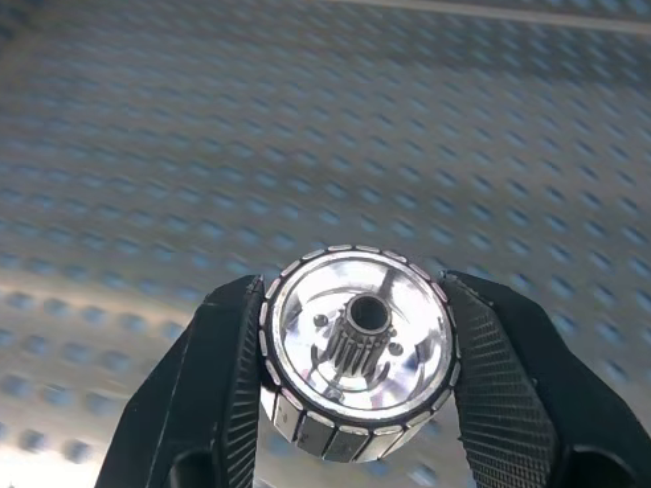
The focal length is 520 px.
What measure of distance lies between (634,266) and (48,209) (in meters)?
0.265

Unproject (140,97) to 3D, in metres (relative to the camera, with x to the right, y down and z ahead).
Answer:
(-0.104, -0.083, 0.285)

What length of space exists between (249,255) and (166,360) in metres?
0.159

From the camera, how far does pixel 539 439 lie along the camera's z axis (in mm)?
64

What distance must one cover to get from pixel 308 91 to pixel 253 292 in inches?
8.84

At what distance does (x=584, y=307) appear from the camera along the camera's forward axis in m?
0.220

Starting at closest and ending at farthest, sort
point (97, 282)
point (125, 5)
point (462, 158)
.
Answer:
point (97, 282) < point (462, 158) < point (125, 5)

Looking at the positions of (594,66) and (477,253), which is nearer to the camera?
(477,253)

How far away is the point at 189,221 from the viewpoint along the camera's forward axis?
9.39 inches

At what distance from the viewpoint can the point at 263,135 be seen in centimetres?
27.3

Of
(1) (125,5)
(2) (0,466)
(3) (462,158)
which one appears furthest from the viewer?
(1) (125,5)

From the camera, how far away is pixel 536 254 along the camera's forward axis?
0.235 m

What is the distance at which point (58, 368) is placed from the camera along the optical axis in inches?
7.63

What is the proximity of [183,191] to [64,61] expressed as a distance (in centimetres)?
12.8

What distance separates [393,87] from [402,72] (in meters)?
0.015

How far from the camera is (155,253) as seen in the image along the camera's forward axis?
22.7 centimetres

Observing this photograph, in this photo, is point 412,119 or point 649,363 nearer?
point 649,363

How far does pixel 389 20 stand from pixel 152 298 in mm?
233

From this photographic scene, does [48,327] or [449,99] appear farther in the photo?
[449,99]

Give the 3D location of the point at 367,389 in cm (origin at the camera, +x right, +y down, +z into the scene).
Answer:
(0.7, 2.3, 8.6)

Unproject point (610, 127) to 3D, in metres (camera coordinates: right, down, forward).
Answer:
(0.151, -0.062, 0.284)

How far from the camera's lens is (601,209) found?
251 mm

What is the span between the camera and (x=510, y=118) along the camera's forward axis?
0.286 m
